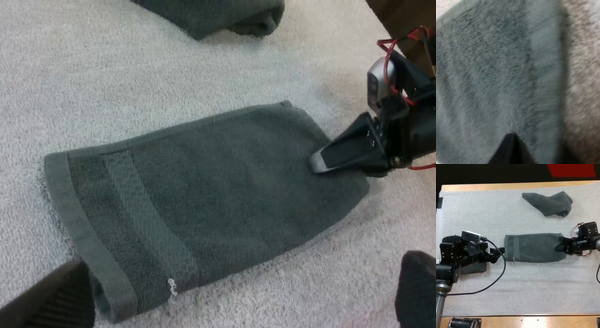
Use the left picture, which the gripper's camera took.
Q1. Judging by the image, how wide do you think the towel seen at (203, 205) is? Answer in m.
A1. 0.146 metres wide.

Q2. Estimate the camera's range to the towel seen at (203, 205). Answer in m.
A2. 0.367 metres, roughly.

